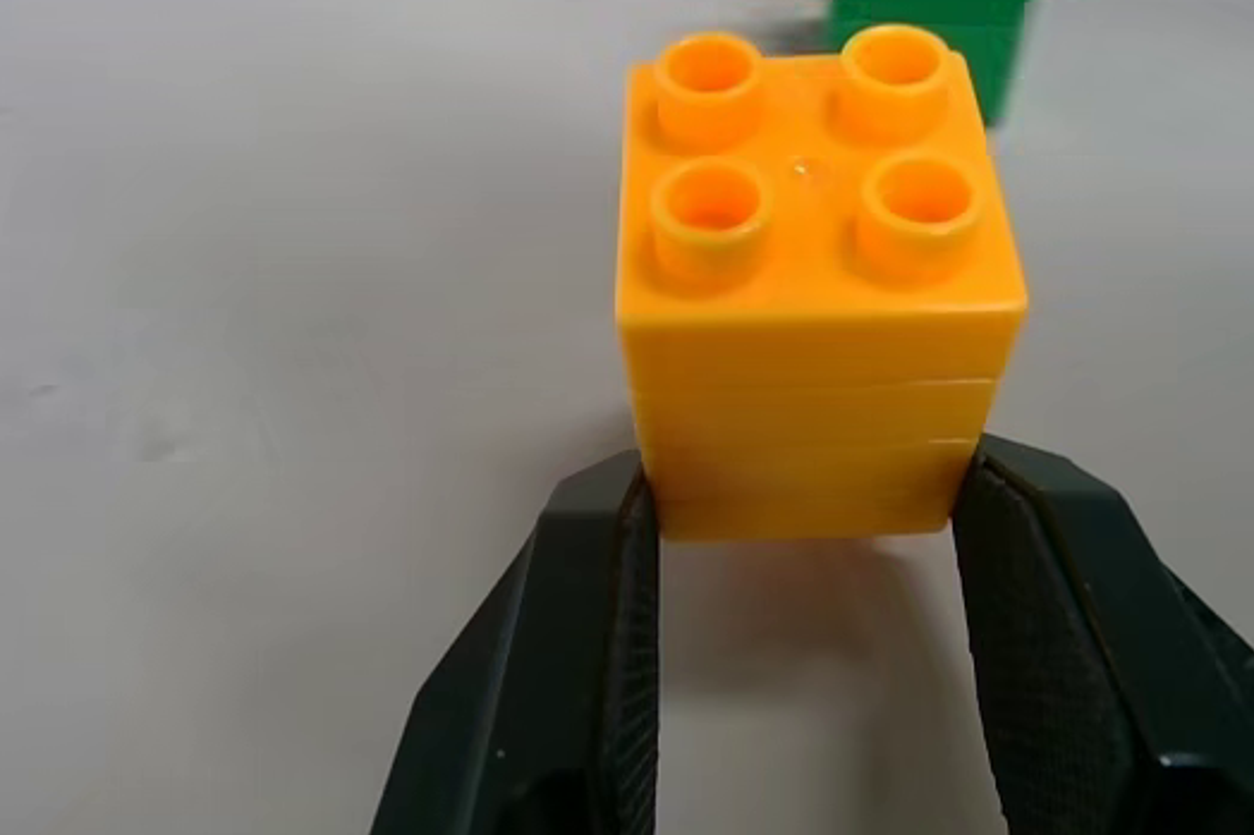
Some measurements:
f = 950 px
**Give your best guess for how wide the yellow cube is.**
3.4 centimeters

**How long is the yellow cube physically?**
5.0 centimeters

